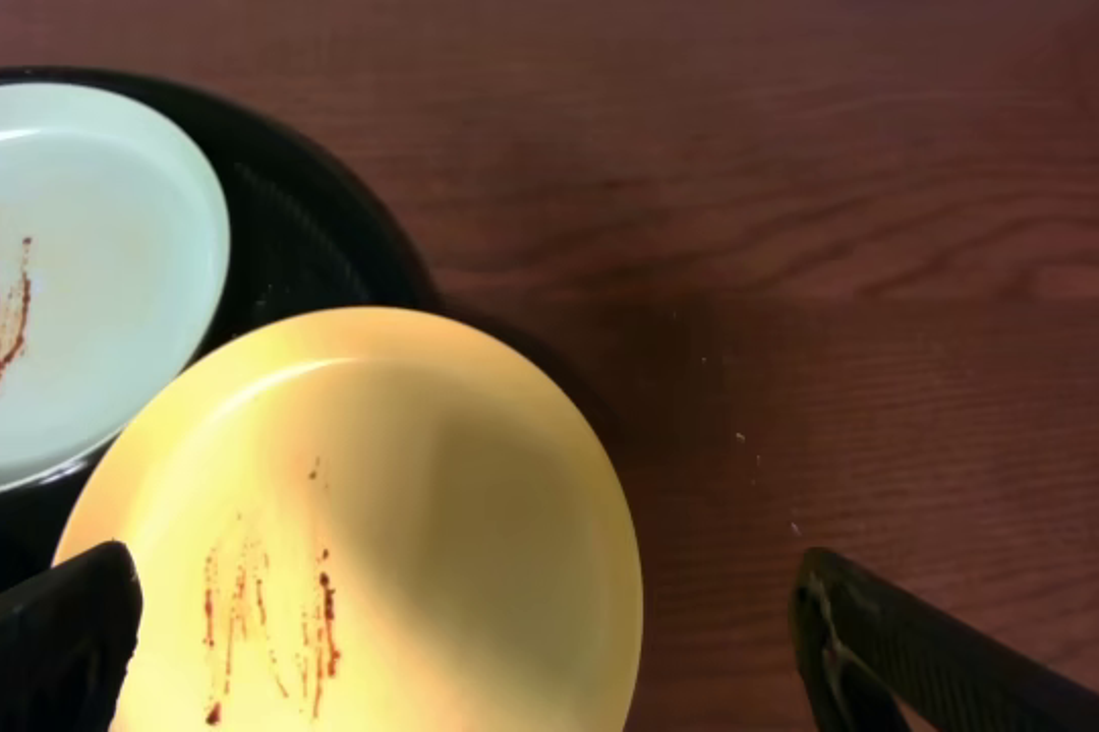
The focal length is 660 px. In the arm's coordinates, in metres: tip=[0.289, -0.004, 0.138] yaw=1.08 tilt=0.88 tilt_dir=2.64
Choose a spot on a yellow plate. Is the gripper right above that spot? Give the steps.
Yellow plate: pixel (355, 495)
Spot straight below the gripper: (449, 644)
Gap right in the picture ≈ -0.033 m
Gap up in the picture ≈ 0.047 m
Picture right, in the arm's axes = (cos(yaw), sin(yaw)) = (cos(1.08), sin(1.08)) = (0.471, 0.882)
Picture up, in the arm's axes = (-sin(yaw), cos(yaw)) = (-0.882, 0.471)
Move = gap right × picture right + gap up × picture up = -0.033 × (0.471, 0.882) + 0.047 × (-0.882, 0.471) = (-0.057, -0.007) m
New position = tip + move = (0.289, -0.004) + (-0.057, -0.007) = (0.232, -0.011) m
Distance to move = √((-0.057)² + (-0.007)²) = 0.057 m
Lined up (within 0.02 m)? 0.057 ≥ 0.02, so no
